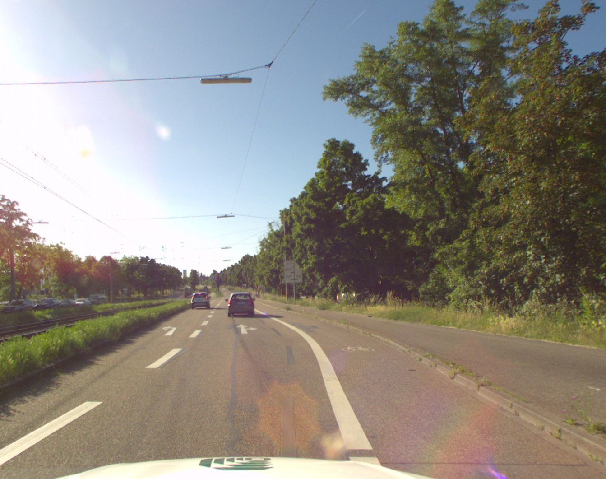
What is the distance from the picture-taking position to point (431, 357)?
9469 millimetres

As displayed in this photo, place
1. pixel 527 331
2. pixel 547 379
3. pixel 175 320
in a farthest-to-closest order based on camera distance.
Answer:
1. pixel 175 320
2. pixel 527 331
3. pixel 547 379

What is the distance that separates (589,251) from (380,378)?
9332 millimetres

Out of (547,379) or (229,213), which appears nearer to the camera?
(547,379)

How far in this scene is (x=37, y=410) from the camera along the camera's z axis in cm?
527

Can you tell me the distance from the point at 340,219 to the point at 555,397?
84.8 feet

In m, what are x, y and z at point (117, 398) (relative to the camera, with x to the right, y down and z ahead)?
(-2.77, 2.33, 5.94)

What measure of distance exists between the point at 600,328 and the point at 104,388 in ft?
35.8

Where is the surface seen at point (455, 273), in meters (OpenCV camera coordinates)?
(5.69, 1.41, 18.09)

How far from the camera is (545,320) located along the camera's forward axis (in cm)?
1222

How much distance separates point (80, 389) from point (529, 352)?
8.82 meters

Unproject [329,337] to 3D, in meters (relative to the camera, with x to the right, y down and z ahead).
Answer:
(0.73, 3.09, 13.87)

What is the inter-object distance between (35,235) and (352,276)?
117 ft

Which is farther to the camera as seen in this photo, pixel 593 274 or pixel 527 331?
pixel 593 274

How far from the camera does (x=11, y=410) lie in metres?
5.23

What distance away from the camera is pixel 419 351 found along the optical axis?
10.5 meters

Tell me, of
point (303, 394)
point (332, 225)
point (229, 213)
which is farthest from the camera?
point (229, 213)

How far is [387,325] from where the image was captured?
55.1ft

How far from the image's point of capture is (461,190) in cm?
3488

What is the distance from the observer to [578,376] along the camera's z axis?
720 cm

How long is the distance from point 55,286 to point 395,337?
230 feet

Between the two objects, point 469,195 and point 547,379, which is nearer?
point 547,379

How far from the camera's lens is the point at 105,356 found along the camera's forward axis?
10055mm
